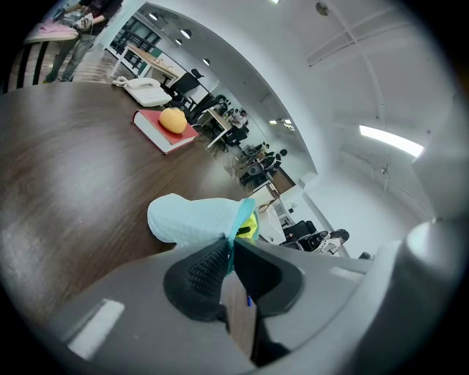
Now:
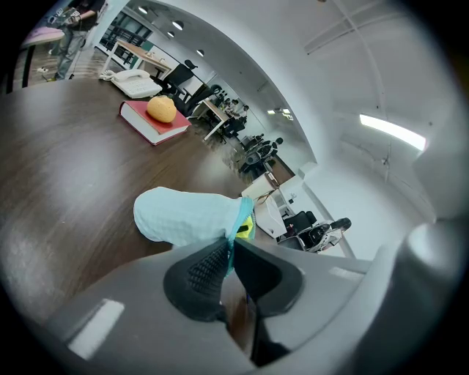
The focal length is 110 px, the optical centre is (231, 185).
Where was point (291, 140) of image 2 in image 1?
[292, 150]
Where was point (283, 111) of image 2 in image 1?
[285, 122]
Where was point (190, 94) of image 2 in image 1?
[196, 103]
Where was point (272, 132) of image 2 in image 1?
[274, 142]
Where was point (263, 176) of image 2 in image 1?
[264, 186]
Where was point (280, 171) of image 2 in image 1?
[280, 180]
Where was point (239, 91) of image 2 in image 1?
[243, 101]
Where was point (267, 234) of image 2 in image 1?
[266, 242]
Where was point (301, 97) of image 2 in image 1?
[302, 108]
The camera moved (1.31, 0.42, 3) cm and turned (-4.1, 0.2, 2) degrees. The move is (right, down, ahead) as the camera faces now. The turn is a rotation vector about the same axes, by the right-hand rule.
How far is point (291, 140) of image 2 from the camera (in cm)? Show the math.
In image 1: (292, 150)
Lens distortion: too large to triangulate
Estimated depth ≈ 424.1 cm
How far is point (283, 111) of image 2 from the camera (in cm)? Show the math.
In image 1: (285, 122)
Lens distortion: too large to triangulate
Estimated depth ≈ 370.9 cm
